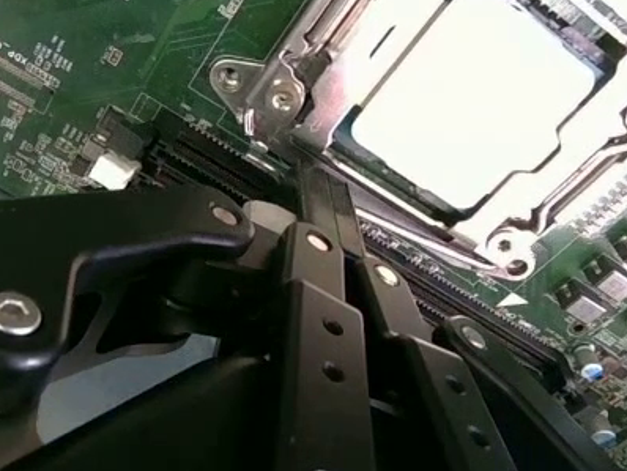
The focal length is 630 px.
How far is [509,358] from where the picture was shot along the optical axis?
0.118 meters

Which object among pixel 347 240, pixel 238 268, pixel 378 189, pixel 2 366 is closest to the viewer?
pixel 2 366

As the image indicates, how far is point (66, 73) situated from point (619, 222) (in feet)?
0.479

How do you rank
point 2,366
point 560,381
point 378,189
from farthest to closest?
1. point 560,381
2. point 378,189
3. point 2,366

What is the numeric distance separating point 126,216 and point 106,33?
0.212 feet

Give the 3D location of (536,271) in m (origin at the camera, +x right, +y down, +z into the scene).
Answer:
(0.062, 0.010, 0.179)

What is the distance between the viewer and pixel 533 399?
0.353ft

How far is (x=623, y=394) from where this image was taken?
0.207 m

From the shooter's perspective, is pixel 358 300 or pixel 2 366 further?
pixel 358 300

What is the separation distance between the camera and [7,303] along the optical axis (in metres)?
0.070

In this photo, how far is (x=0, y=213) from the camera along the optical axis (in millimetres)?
83

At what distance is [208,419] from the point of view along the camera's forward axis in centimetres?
7.4

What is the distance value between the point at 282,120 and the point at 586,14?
2.72 inches

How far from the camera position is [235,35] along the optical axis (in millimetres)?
142

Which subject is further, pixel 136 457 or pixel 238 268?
pixel 238 268

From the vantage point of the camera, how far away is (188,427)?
0.072 m

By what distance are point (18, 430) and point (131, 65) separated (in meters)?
0.099

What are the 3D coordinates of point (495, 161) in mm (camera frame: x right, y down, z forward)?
(43, -18, 152)

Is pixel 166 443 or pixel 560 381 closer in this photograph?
pixel 166 443

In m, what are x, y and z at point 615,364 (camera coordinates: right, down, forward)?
(0.092, 0.039, 0.196)

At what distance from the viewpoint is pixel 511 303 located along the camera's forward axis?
0.609 feet

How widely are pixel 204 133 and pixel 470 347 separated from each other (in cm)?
8.3

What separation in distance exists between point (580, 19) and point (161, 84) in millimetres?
94
